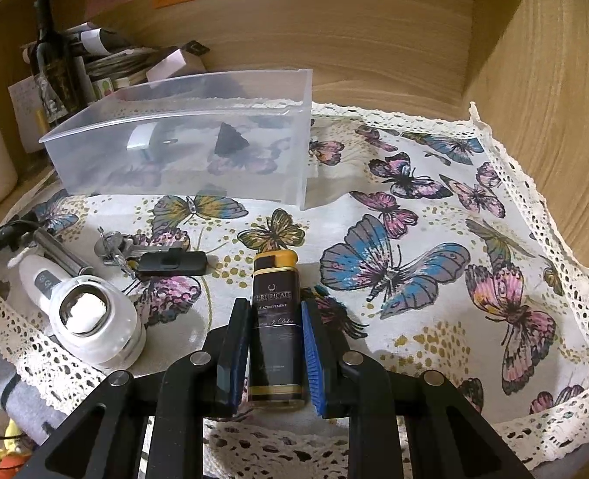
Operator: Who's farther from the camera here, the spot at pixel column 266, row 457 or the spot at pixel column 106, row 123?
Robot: The spot at pixel column 106, row 123.
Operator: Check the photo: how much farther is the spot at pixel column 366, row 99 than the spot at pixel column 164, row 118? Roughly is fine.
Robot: 23 cm.
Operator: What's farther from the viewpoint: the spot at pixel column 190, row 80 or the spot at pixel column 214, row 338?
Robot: The spot at pixel column 190, row 80.
